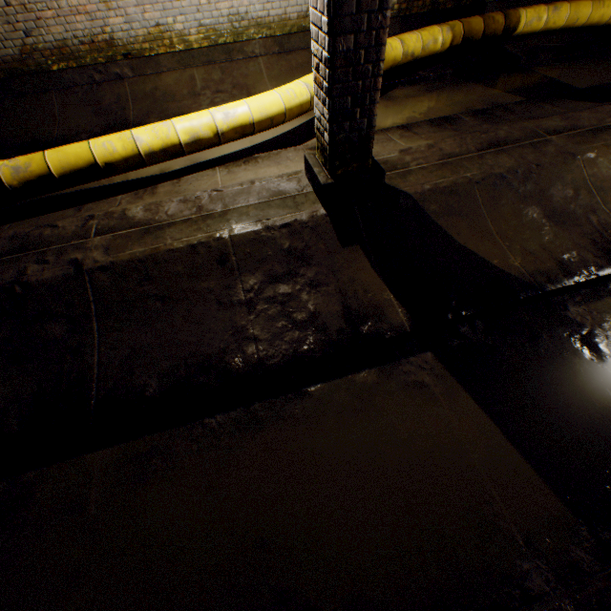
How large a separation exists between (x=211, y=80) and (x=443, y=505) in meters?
7.18

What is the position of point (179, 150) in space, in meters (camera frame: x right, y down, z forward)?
(-1.60, -1.96, 3.86)

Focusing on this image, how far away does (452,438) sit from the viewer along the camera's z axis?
83.4 inches

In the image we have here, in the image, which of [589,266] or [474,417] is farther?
[589,266]

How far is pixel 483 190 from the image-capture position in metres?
3.10

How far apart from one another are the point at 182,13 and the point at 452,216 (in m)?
5.94

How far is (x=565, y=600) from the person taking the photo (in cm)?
154

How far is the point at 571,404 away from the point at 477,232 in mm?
1651

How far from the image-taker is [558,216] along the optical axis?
10.1ft

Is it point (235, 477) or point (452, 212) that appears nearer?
point (235, 477)

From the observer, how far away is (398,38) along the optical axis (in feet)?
17.2

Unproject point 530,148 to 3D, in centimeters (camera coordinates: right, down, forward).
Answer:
(249, -174, 338)

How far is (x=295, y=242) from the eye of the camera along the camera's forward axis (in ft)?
9.38

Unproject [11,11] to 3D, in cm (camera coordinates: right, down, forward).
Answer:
(-458, -458, 476)

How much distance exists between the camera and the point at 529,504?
1.87 meters

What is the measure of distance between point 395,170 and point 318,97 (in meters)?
1.15

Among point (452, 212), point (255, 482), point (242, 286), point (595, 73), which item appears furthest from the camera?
point (595, 73)

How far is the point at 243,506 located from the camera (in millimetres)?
1957

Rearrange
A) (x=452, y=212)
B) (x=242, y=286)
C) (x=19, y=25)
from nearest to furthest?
(x=242, y=286) < (x=452, y=212) < (x=19, y=25)

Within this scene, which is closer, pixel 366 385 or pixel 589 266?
pixel 366 385

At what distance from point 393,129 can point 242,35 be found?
12.1 feet

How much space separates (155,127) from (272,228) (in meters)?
2.27

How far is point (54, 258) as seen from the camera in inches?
109
